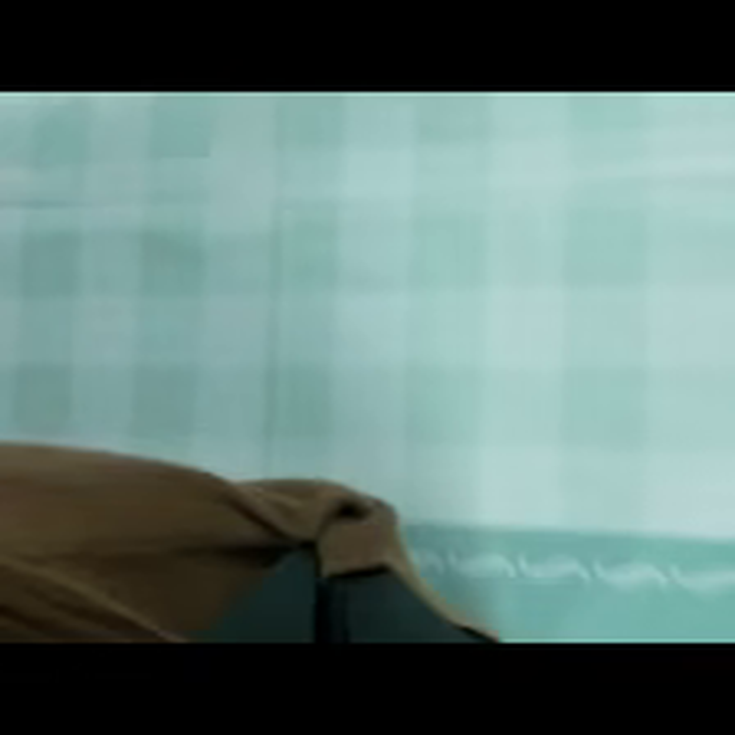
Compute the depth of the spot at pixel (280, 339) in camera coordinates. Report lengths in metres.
0.423 metres

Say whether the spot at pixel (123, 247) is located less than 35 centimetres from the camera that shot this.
no

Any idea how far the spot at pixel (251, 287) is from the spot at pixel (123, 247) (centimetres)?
8.6 centimetres

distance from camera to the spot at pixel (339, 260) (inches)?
16.5 inches

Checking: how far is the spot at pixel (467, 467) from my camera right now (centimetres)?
39.2 centimetres

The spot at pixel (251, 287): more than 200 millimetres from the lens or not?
yes

